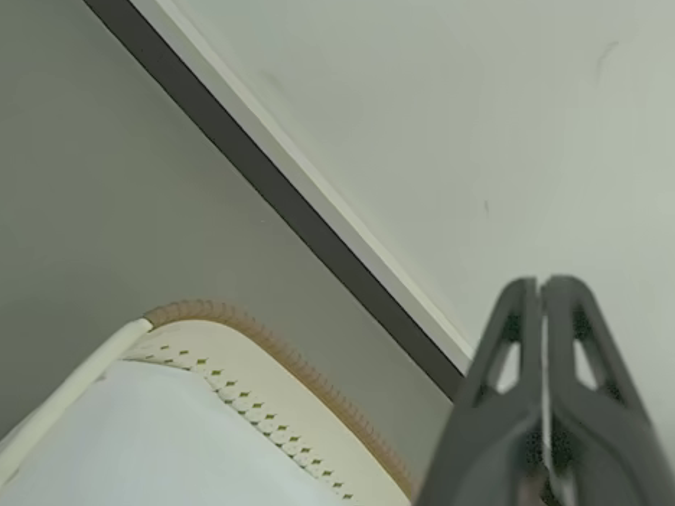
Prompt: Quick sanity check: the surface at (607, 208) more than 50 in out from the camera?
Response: No.

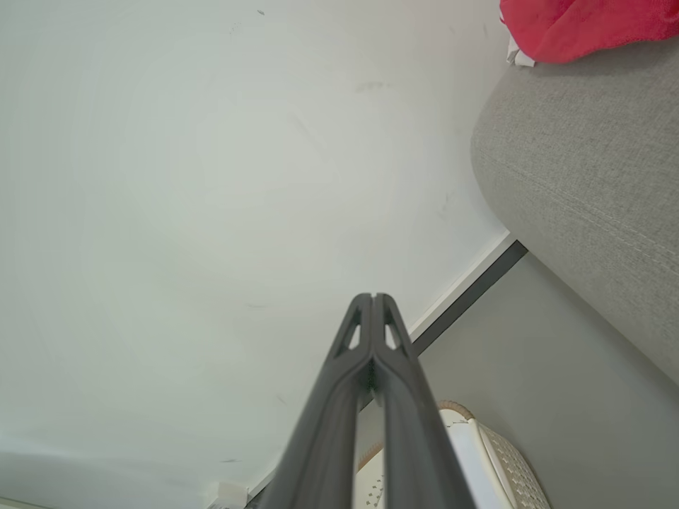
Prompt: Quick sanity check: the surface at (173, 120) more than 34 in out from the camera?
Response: No.

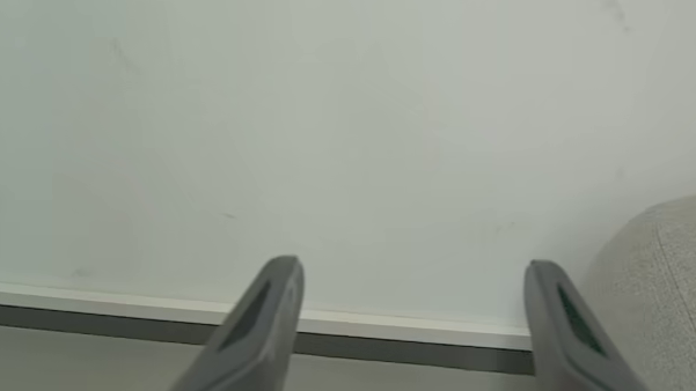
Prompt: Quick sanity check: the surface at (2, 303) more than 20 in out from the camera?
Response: Yes.

